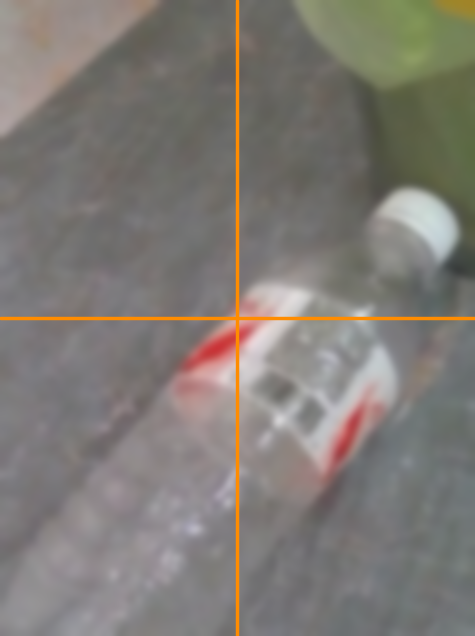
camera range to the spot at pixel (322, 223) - 43.4 centimetres
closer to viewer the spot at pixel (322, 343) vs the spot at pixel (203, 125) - the spot at pixel (322, 343)
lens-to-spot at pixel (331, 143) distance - 47.0 centimetres
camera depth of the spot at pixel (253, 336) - 31.4 centimetres
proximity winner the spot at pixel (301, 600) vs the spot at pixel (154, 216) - the spot at pixel (301, 600)
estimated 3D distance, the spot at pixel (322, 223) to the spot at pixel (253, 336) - 13.3 centimetres
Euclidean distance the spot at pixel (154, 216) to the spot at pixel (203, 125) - 6.7 centimetres
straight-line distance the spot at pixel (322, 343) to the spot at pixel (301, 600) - 9.1 centimetres
